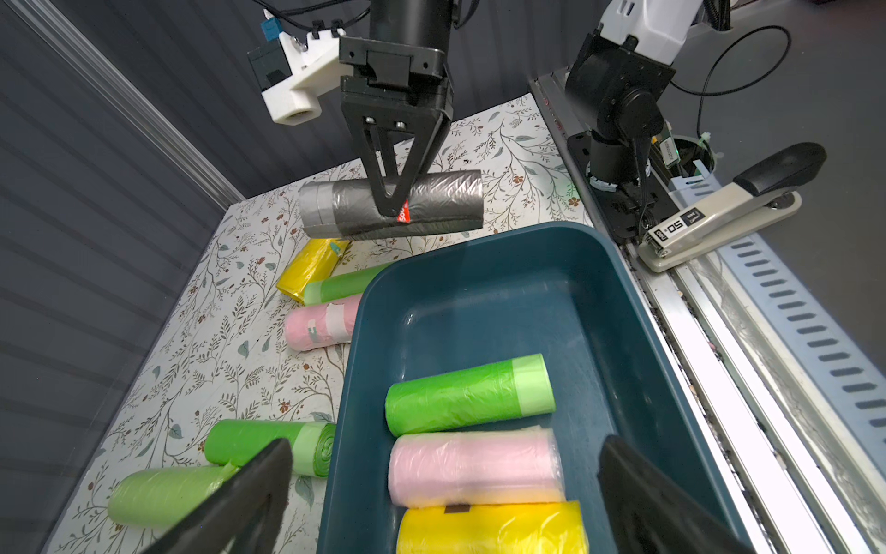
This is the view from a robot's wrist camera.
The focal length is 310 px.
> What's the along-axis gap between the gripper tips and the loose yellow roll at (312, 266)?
332 mm.
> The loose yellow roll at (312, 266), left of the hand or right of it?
Left.
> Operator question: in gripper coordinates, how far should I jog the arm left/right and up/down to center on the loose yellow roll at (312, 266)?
Left: 183 mm; down: 97 mm.
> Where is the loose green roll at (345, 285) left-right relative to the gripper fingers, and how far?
Left: 123 mm.
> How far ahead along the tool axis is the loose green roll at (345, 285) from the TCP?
285 mm.
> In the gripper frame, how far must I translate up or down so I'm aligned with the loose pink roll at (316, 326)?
Down: 125 mm.
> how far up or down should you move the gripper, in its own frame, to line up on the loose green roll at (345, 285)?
Down: 101 mm.
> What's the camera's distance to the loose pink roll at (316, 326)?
363 mm.
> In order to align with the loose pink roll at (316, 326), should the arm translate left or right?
Left.
